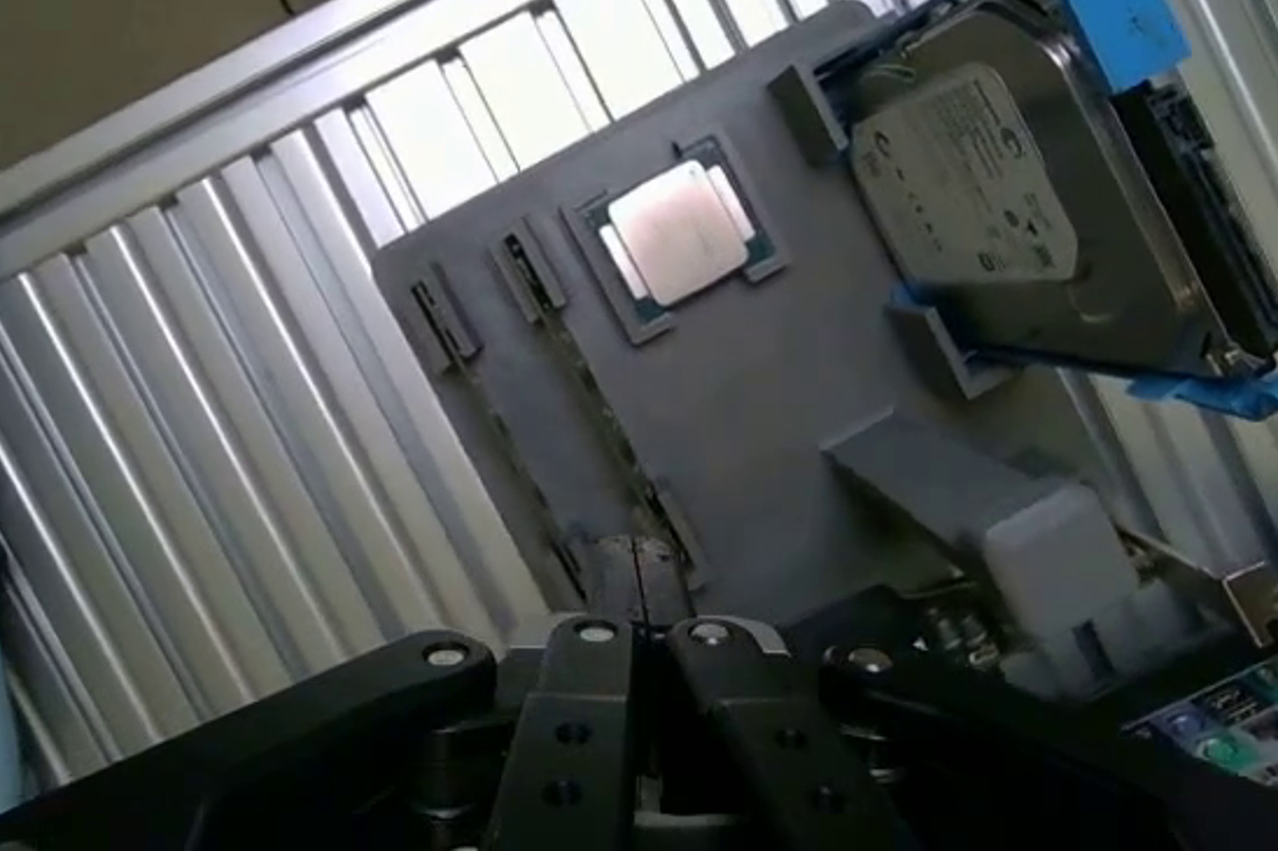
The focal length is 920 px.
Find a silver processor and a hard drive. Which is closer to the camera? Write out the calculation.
Silver processor: at (684, 231), depth ≈ 32.3 cm
Hard drive: at (1024, 199), depth ≈ 23.1 cm
Depths: 23.1 < 32.3
Closer: hard drive
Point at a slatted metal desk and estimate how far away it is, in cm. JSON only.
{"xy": [164, 430], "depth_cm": 35.1}
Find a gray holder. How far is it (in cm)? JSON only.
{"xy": [745, 430], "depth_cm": 34.0}
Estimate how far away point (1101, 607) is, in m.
0.203
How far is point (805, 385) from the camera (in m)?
0.339
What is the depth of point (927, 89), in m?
0.247
